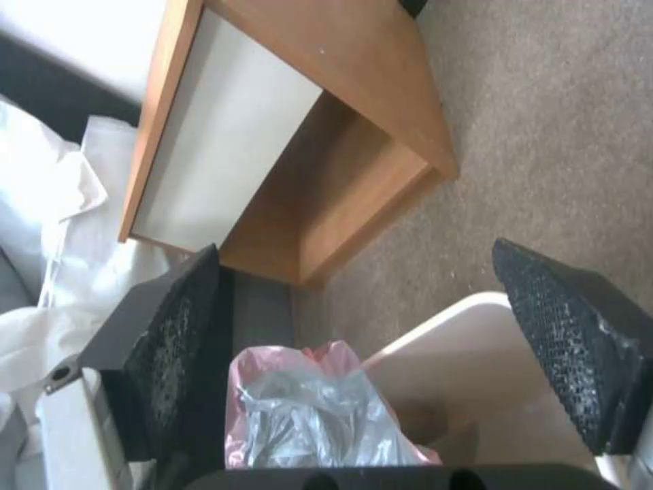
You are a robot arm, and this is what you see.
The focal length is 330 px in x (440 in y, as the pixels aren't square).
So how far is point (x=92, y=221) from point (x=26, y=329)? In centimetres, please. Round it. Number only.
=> 21
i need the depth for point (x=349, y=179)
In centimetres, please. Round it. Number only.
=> 70
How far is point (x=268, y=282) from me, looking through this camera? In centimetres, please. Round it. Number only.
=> 89
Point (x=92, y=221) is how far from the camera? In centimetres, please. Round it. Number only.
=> 62
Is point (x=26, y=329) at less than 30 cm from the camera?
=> no
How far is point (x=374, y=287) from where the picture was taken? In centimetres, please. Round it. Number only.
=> 68
